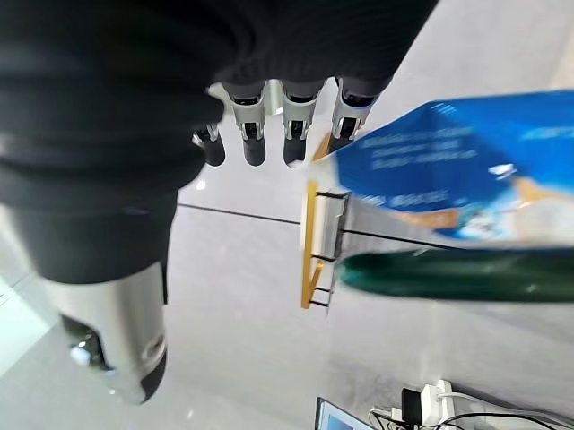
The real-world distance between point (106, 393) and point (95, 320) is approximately 135.0 centimeters.
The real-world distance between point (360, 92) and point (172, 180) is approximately 7.4 centimeters.
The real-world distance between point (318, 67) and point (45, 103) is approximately 6.1 centimeters.
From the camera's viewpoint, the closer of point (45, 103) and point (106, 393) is point (45, 103).
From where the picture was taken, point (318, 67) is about 7.5 centimeters away.
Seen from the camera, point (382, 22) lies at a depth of 6.4 centimeters.
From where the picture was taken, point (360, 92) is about 9.9 centimeters away.
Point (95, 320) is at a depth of 8.0 centimeters.
